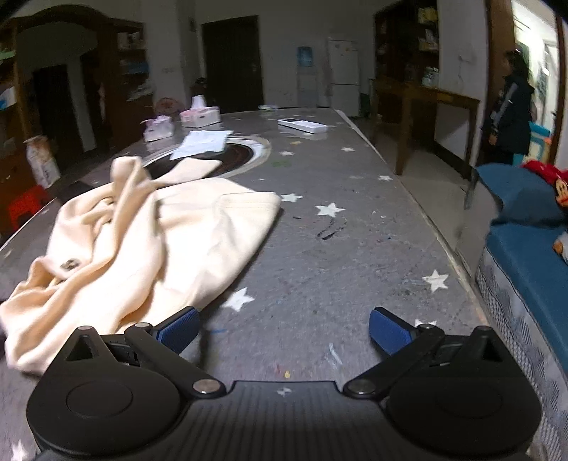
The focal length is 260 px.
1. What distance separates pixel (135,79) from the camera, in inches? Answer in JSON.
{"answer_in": 109.8}
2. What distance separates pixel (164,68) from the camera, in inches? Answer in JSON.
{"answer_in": 121.1}
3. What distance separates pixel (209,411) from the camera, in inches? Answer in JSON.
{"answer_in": 1.8}
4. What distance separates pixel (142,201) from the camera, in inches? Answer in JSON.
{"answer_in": 9.3}
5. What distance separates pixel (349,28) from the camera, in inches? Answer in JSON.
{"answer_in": 125.5}
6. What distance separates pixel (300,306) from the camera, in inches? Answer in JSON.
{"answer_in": 6.9}
